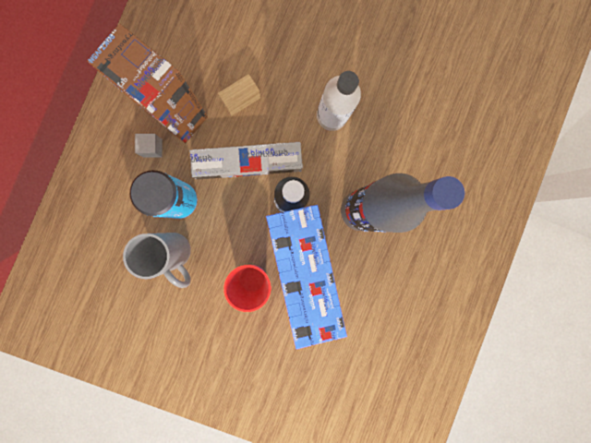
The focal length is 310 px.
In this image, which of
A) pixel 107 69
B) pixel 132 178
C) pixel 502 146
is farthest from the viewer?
pixel 502 146

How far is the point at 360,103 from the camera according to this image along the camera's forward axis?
0.588 metres

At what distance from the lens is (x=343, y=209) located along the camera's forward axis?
0.554m

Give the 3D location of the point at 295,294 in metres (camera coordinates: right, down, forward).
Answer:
(-0.001, 0.085, 0.363)

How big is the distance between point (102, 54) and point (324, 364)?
23.10 inches

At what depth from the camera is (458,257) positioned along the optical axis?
23.36 inches

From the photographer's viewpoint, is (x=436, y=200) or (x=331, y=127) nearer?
(x=436, y=200)

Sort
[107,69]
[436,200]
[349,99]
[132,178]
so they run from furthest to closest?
[132,178], [349,99], [107,69], [436,200]

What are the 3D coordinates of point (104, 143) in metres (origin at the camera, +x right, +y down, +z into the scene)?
(-0.340, -0.139, 0.561)

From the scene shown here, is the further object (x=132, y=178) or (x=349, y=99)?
(x=132, y=178)

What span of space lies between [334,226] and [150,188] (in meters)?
0.314

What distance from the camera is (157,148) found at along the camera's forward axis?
544 mm

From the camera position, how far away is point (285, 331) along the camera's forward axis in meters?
0.572

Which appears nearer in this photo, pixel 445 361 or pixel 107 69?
pixel 107 69

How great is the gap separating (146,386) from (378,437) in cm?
43.0

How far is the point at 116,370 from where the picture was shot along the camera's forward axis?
0.554m

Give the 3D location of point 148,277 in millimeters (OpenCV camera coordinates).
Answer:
(-212, 80, 452)

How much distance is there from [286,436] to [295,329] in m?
0.336

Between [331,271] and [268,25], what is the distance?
48.3 cm

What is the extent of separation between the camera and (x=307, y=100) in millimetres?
583

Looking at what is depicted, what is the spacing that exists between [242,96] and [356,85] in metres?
0.204

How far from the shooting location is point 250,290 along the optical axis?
0.566 meters

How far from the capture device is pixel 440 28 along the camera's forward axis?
0.600m
